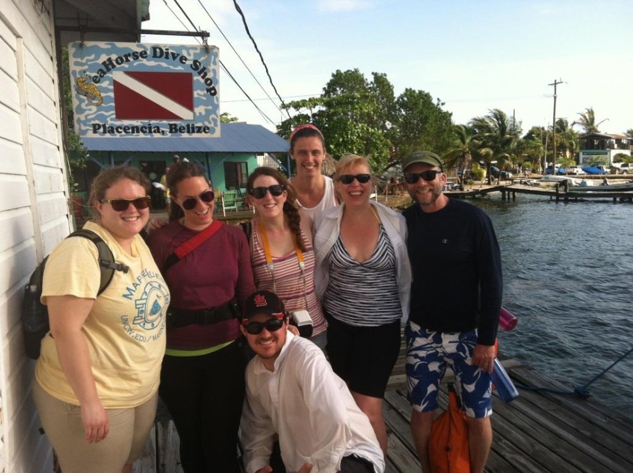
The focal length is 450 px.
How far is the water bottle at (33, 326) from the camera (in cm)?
200.2
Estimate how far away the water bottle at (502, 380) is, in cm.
297.5
